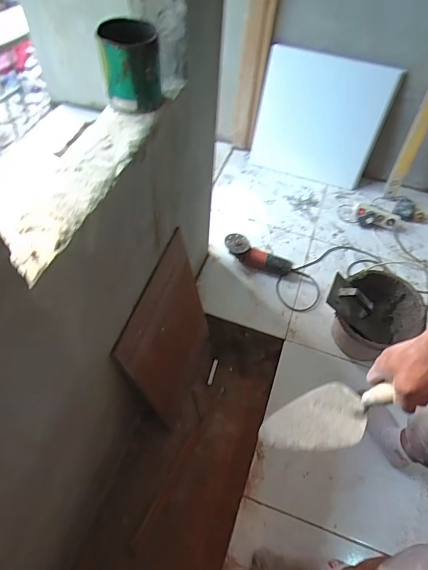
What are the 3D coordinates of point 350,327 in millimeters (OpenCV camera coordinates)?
(405, 127, 1107)

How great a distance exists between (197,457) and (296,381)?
0.40 m

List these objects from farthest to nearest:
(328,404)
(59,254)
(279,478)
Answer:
(279,478), (328,404), (59,254)

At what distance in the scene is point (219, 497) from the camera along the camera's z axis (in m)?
1.03

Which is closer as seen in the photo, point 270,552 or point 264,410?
point 270,552

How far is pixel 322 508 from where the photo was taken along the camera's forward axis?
100.4 cm

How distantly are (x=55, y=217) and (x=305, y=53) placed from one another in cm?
137.4

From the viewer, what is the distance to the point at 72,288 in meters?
0.54

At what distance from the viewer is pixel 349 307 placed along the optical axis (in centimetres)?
112.0

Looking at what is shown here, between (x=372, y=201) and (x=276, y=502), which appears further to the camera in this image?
(x=372, y=201)

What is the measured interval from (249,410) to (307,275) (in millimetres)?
572

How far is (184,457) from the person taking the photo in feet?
3.57

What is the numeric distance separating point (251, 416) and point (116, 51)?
1.00 m

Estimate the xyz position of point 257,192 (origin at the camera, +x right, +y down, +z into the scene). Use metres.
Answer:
(0.205, -0.433, 1.749)

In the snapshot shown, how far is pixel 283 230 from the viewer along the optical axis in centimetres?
160.1

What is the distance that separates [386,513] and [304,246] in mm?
966

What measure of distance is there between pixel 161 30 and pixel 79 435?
0.74 meters

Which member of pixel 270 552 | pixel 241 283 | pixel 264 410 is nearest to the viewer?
pixel 270 552

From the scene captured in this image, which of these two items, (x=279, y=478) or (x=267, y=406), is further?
(x=267, y=406)

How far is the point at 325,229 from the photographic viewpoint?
1621 millimetres

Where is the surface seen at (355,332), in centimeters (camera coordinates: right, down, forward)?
(41.9, 14.0, 109.9)

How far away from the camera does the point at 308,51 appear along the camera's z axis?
144.6 centimetres

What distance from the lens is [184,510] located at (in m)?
1.01
